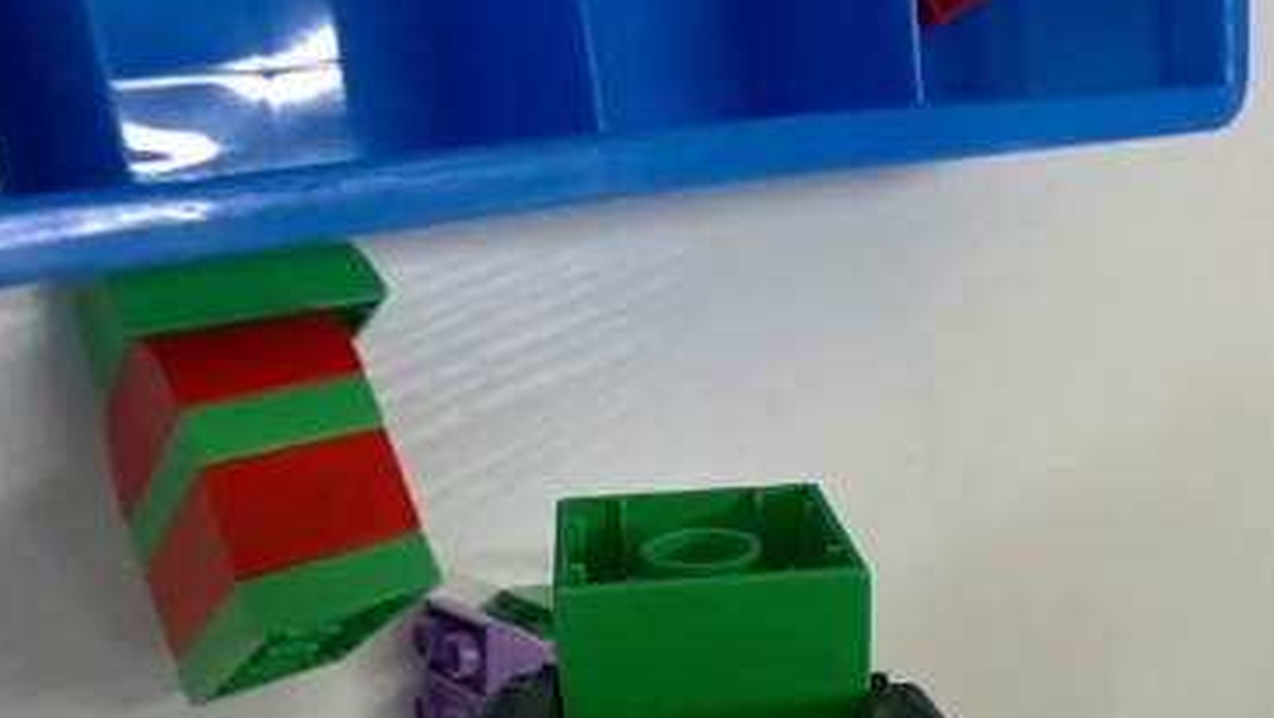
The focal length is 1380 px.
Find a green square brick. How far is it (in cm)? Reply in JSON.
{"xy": [708, 607], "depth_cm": 13.7}
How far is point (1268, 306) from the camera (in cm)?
49.9
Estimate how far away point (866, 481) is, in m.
0.39
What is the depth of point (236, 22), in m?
0.26
